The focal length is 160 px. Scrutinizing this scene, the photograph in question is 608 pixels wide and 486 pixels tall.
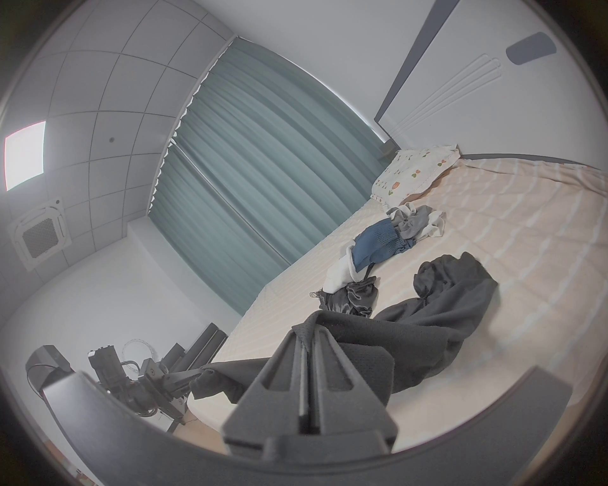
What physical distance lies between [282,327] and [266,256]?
1476 mm

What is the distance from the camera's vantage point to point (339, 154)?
1483mm

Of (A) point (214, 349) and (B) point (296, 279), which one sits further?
(A) point (214, 349)

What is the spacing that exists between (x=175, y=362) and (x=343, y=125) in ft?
11.76

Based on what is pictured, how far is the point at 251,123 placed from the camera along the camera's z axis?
151.0 cm

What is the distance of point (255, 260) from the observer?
7.258 ft

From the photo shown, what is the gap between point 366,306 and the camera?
0.40 metres

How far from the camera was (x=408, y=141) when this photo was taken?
83.9 centimetres

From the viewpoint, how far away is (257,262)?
7.262 ft

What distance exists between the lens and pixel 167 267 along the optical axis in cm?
234.3

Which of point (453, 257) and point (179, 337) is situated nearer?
point (453, 257)

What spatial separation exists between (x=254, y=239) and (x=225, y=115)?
5.179 feet

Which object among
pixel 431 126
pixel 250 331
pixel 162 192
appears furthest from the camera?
pixel 162 192

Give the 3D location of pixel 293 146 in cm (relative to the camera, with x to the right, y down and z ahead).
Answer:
(-10.3, -98.9, 153.7)

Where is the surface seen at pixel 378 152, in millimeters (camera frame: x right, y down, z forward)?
(732, -882, 1396)

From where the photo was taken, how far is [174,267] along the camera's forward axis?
2.44 meters

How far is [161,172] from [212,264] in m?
1.79

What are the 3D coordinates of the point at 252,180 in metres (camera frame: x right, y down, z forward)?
(-0.586, -0.721, 1.771)

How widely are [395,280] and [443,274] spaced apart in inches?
6.79

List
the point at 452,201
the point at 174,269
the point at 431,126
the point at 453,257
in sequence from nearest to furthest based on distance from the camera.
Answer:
1. the point at 453,257
2. the point at 452,201
3. the point at 431,126
4. the point at 174,269

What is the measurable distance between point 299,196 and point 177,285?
98.71 inches

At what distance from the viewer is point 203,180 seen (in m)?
1.91

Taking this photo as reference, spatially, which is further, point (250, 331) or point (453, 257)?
point (250, 331)
